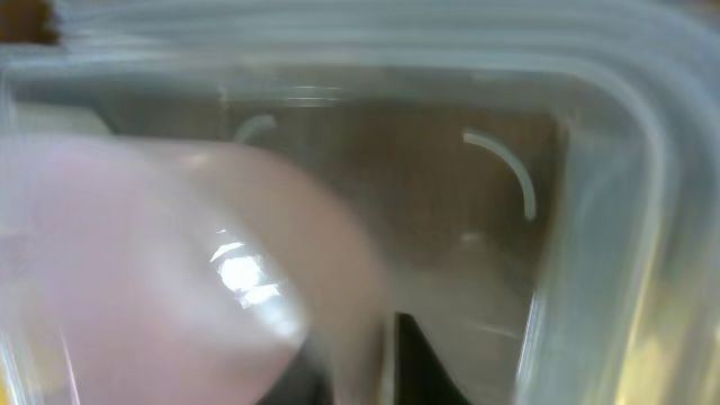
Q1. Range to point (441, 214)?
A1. 15.0 cm

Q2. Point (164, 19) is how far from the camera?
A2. 19.7 cm

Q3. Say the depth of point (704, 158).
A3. 11.1 cm

